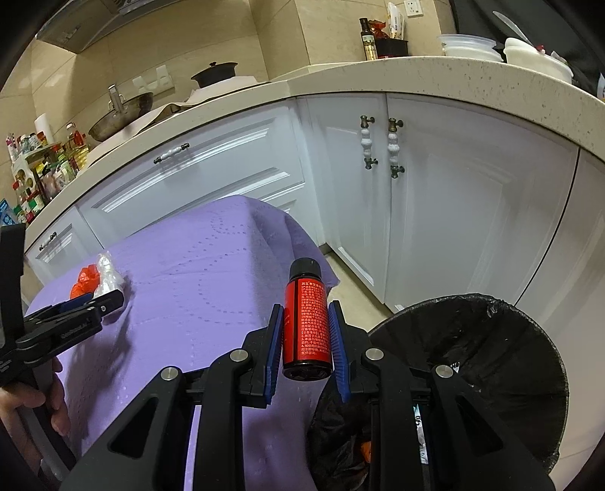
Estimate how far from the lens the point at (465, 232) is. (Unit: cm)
approximately 32.5 cm
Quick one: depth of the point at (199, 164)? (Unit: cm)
approximately 62.2 cm
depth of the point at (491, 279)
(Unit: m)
approximately 0.300 m
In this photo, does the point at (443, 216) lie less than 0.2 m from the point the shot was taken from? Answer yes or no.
no
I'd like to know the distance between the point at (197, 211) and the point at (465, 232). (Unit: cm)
approximately 44.0 cm
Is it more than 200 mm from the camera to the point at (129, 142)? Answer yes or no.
yes
